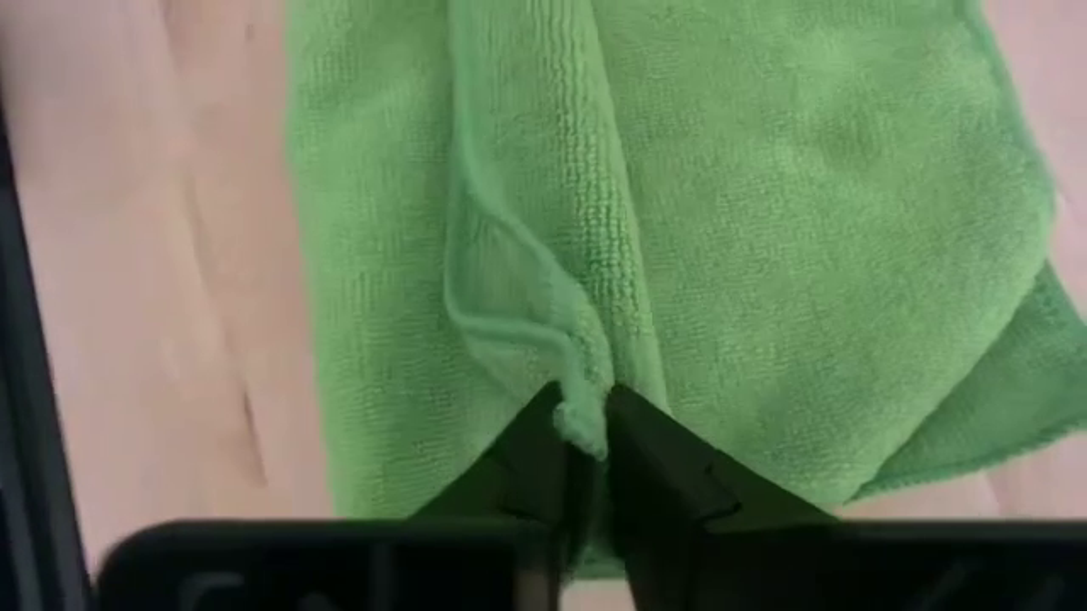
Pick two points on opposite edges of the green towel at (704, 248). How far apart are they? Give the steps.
True span ≈ 18.7 cm
Opposite edges: (307, 259), (1046, 240)
Span in the image = √((1046 − 307)² + (259 − 240)²) = 739 px
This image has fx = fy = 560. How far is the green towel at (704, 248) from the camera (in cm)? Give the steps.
Depth = focal length × true span ÷ span in the image = 560 × 18.7 ÷ 739 = 14.2 cm
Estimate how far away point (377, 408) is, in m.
0.14
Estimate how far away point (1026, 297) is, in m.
0.14
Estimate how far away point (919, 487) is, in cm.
14.5
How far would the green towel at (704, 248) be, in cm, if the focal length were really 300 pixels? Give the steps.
Depth = focal length × true span ÷ span in the image = 300 × 18.7 ÷ 739 = 7.6 cm
